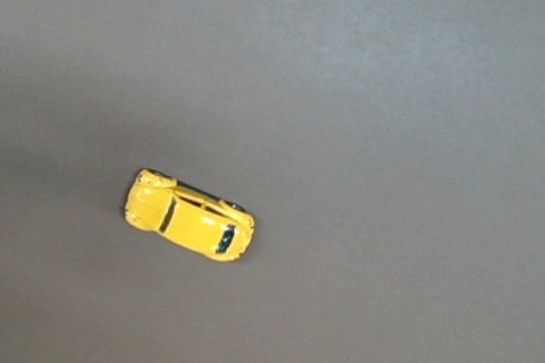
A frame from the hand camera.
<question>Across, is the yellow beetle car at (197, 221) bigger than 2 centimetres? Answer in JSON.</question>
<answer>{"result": true}</answer>
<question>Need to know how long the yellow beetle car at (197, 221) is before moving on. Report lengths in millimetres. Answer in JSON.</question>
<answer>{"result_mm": 103}</answer>
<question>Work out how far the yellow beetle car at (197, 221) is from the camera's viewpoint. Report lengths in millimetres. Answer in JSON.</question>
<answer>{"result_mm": 475}</answer>
